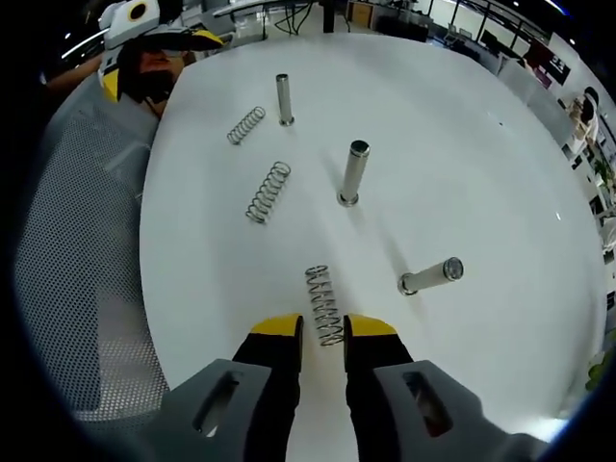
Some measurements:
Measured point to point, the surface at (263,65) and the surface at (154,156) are 0.250 m apart.
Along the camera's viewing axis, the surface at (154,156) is 0.191 m out.
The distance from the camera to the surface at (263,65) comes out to 0.279 m.
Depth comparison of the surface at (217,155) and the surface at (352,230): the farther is the surface at (217,155).
